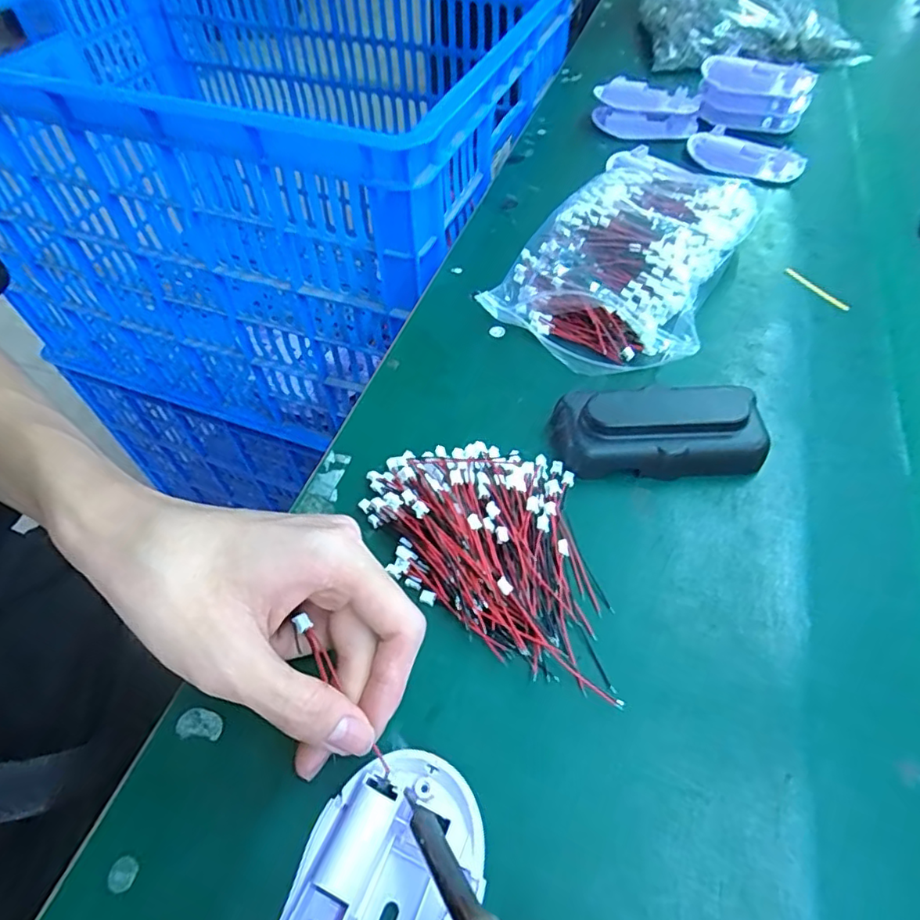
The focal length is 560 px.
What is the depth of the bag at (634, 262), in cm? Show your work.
Edge pixels: (747, 181), (572, 369)
Actual size: about 18.4 cm
Apparent size = sqrt((747 - 572)^2 + (369 - 181)^2) = 257 px
Depth = focal length * actual size / apparent size = 560 * 18.4 / 257 = 40.1 cm
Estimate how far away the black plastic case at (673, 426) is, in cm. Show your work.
Edge pixels: (548, 432), (768, 432)
Actual size: about 11.7 cm
Apparent size = 768 - 548 = 220 px
Depth = focal length * actual size / apparent size = 560 * 11.7 / 220 = 29.8 cm
